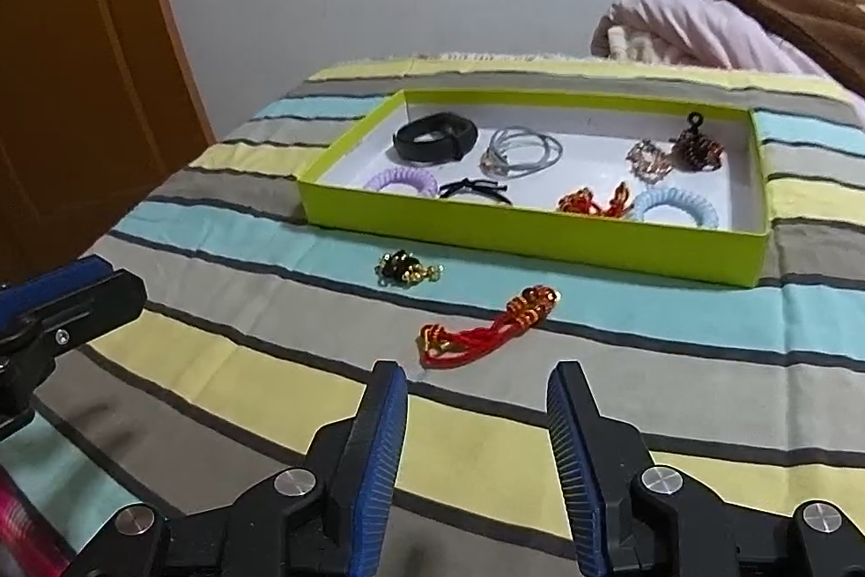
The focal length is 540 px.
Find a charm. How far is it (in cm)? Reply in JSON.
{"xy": [400, 265], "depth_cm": 29.3}
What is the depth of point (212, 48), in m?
1.284
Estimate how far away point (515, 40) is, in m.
1.406
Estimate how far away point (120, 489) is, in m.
0.195
